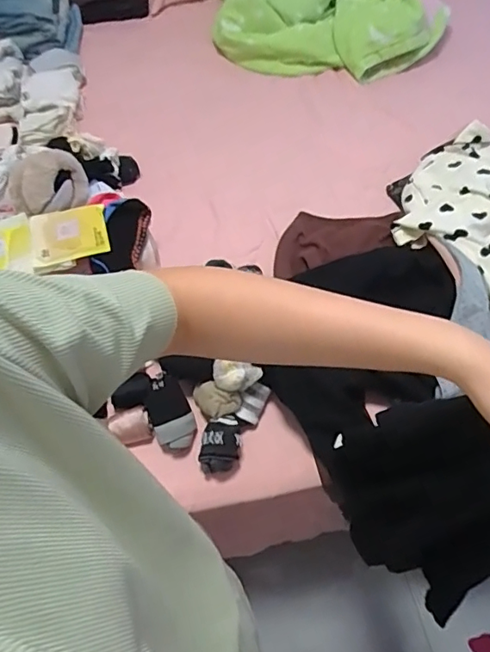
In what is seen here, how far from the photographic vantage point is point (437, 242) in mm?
989

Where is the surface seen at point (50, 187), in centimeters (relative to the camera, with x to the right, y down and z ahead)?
(-39.3, -28.0, 100.3)

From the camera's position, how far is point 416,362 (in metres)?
0.337

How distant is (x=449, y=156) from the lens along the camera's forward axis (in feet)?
3.661

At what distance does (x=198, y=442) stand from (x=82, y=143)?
716mm

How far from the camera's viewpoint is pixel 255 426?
2.875ft

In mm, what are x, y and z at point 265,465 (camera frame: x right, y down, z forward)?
(35, 236, 868)

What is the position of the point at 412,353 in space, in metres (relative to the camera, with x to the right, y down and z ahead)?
(0.110, 0.018, 0.334)

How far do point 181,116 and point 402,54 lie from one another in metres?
0.645

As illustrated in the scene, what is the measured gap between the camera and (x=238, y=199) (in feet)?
4.228

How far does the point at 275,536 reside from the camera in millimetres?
1121

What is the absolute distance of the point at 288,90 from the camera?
1435 millimetres

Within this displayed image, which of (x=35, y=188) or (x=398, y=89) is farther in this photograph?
(x=398, y=89)

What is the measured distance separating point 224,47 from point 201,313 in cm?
141.5

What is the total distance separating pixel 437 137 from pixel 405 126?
0.088 metres

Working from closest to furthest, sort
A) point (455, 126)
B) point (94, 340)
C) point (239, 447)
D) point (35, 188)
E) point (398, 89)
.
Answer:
1. point (94, 340)
2. point (239, 447)
3. point (35, 188)
4. point (455, 126)
5. point (398, 89)

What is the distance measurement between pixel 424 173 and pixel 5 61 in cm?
114.8

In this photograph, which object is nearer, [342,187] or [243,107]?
[342,187]

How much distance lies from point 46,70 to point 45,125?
25.6 centimetres

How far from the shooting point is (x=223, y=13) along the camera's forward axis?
1.491m

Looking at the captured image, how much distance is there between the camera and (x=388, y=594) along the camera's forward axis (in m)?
1.352

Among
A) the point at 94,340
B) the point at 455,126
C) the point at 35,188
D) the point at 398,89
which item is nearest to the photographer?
the point at 94,340

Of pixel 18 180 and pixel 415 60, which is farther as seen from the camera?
pixel 415 60
